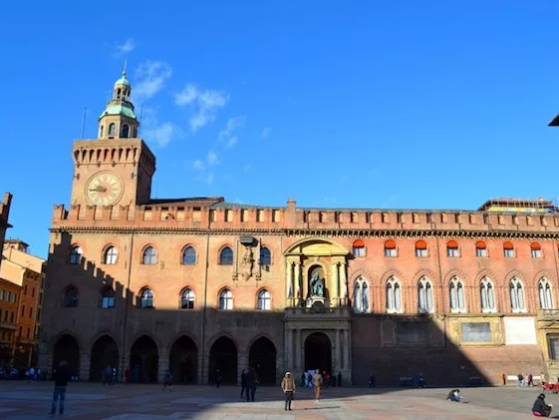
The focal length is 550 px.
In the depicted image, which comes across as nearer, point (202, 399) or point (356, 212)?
point (202, 399)

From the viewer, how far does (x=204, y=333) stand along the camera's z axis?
137ft

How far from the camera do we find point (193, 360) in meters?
43.6

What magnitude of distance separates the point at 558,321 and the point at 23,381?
38991mm

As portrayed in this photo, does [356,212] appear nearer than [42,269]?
Yes

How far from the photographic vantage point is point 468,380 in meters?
41.2

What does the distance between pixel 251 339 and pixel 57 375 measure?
26.9m

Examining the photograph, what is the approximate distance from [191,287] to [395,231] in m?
16.7

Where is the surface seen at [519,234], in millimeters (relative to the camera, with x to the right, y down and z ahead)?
(19549, 2031, 44798)

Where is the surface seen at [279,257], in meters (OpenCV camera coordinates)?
(0.00, 3.79, 43.88)

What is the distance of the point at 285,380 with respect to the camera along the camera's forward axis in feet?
67.5

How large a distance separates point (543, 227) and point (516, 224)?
2.20 m

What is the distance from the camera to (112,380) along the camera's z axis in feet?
124

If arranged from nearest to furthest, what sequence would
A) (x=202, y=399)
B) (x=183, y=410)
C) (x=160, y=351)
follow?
(x=183, y=410), (x=202, y=399), (x=160, y=351)

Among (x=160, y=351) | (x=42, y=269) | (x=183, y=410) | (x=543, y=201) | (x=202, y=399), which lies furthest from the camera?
(x=42, y=269)

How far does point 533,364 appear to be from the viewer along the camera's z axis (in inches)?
1635

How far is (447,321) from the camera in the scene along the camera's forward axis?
42555 millimetres

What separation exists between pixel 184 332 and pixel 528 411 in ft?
89.8

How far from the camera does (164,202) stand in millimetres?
50040

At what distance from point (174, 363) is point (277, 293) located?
383 inches

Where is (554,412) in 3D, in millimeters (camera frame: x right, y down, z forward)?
(9642, 7093, 19275)

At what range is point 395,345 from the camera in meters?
41.9
